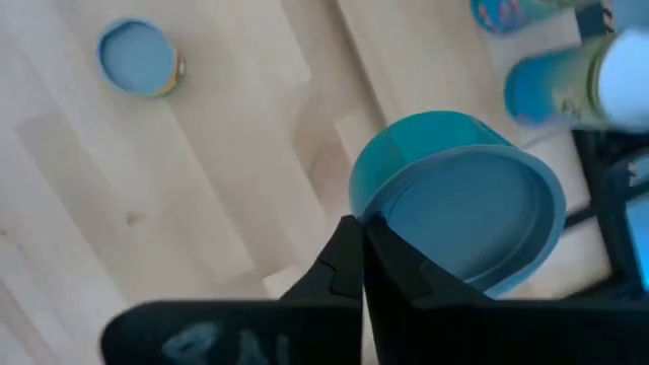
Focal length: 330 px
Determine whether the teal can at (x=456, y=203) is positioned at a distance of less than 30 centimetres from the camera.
Yes.
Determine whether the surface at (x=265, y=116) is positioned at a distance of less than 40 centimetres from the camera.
Yes.
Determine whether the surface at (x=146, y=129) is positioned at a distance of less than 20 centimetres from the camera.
No.
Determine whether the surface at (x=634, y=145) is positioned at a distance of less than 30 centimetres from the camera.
No.
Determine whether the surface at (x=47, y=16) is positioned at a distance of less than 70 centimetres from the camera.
Yes.
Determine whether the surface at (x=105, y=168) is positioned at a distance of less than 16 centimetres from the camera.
No.
